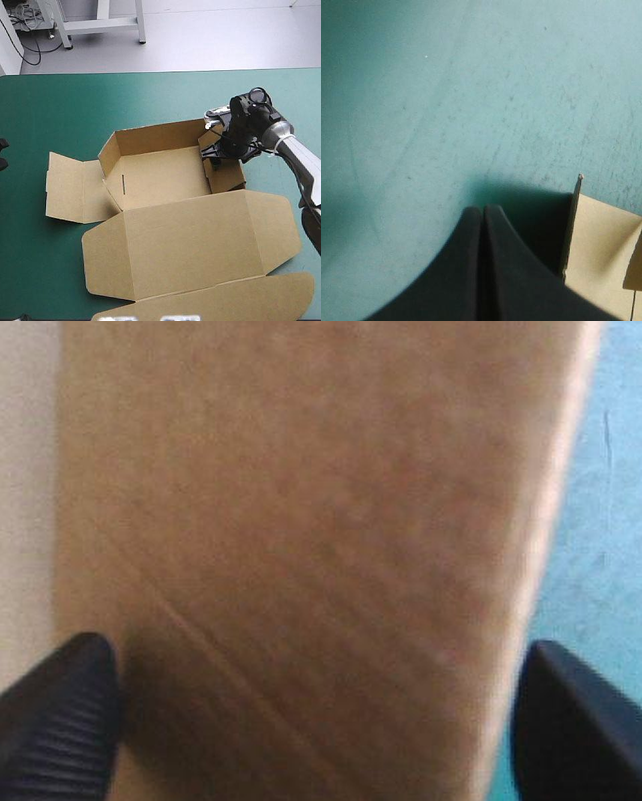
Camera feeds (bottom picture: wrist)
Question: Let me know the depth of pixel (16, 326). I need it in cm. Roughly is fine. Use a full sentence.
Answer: Measured from the camera, pixel (16, 326) is 16 cm away.

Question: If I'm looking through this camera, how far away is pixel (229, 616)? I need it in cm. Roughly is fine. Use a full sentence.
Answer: The distance from the camera to pixel (229, 616) is 11 cm.

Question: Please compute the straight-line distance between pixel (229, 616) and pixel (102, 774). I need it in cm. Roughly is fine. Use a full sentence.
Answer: From pixel (229, 616) to pixel (102, 774) it is 3 cm.

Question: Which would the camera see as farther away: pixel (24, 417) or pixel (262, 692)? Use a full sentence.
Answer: Of pixel (24, 417) and pixel (262, 692), the camera is farther from pixel (24, 417).

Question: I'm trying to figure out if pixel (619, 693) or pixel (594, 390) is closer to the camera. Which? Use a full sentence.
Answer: Of pixel (619, 693) and pixel (594, 390), the one in front from the camera's view is pixel (619, 693).

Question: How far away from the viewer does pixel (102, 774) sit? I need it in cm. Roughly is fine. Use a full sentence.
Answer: From where the picture was taken, pixel (102, 774) is about 12 cm away.

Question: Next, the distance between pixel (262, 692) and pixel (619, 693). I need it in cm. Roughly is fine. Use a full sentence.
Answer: The 3D distance between pixel (262, 692) and pixel (619, 693) comes to 5 cm.

